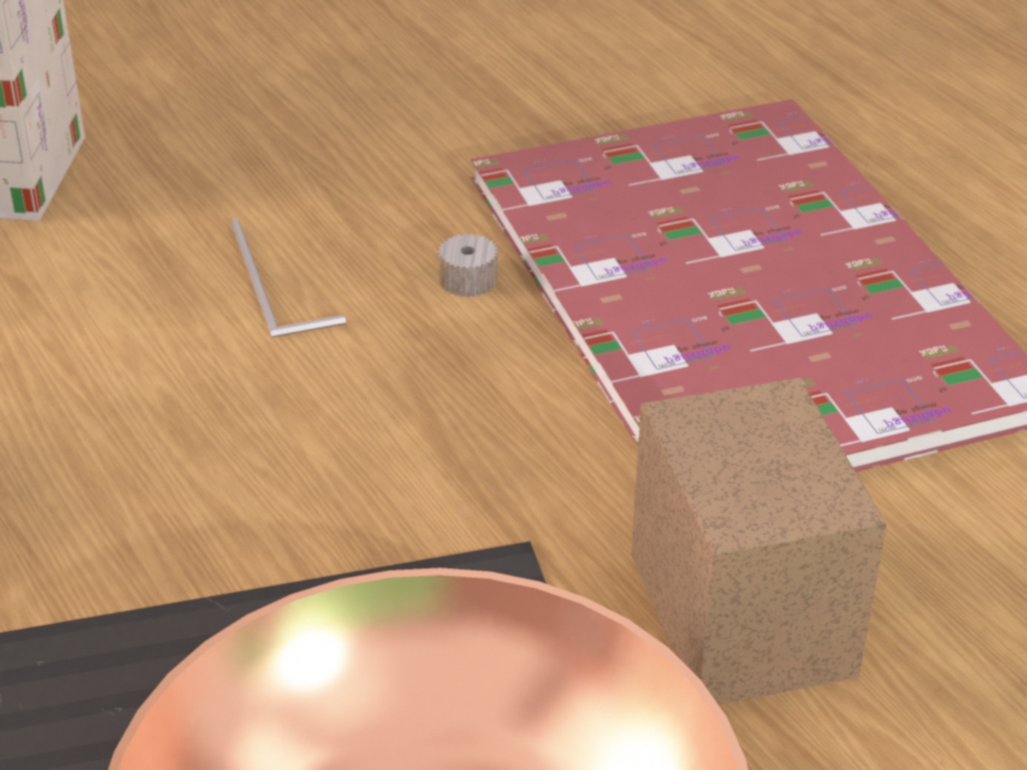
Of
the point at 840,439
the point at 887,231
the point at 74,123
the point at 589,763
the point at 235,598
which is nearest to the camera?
the point at 589,763

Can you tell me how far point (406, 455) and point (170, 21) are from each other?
1.193 ft

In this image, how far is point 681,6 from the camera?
992mm

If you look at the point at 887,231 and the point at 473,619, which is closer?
the point at 473,619

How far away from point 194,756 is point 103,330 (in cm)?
25.7

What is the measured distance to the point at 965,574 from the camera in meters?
0.668

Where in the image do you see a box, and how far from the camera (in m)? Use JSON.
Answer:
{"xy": [755, 540], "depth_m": 0.578}

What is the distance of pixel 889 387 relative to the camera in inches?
28.79

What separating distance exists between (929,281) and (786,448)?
8.02 inches

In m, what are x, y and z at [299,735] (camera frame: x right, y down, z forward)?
(-0.067, 0.109, 0.589)

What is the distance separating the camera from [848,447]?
704mm

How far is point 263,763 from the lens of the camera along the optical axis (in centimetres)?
58.0

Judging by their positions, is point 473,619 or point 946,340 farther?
point 946,340

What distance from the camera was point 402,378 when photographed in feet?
2.464

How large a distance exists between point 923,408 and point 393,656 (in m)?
0.241

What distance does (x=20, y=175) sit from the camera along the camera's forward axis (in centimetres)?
81.9

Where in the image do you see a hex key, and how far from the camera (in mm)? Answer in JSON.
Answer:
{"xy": [264, 299], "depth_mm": 785}

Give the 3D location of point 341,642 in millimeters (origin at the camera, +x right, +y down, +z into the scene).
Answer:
(-54, 81, 598)

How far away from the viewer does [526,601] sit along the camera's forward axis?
0.598m
